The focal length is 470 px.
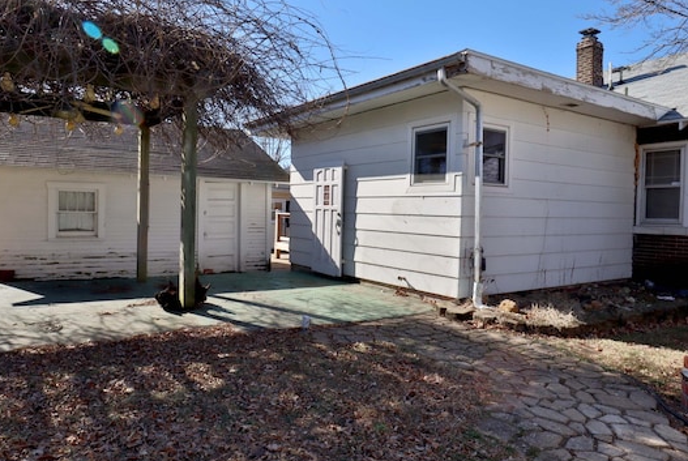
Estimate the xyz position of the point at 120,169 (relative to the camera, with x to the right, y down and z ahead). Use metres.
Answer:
(-4.22, -1.16, 8.61)

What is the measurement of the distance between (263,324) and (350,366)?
63.6 inches

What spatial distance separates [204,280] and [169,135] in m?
2.80

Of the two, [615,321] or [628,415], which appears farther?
[615,321]

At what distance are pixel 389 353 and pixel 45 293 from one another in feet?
18.4

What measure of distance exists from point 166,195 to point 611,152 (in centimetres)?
833

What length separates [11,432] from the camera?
2648 millimetres

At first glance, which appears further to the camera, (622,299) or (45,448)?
(622,299)

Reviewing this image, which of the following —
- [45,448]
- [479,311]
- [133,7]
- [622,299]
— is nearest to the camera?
[45,448]

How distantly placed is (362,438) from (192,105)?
4.02 metres

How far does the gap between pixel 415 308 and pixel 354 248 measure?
2163 millimetres

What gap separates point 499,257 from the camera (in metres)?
6.79

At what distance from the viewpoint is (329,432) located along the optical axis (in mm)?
2872

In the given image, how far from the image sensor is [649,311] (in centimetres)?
678

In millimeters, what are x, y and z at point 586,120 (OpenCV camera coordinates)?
(3972, -1798, 7907)

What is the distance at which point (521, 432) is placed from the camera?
302cm

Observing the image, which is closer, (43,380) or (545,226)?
(43,380)

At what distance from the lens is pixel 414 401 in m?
3.38

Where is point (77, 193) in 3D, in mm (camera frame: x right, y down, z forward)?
(-5048, -692, 8596)

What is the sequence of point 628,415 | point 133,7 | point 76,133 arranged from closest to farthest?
point 628,415
point 133,7
point 76,133

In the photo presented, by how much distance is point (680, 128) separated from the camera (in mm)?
7996

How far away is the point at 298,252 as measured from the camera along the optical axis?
979 cm

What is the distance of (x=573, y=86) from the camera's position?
21.9ft
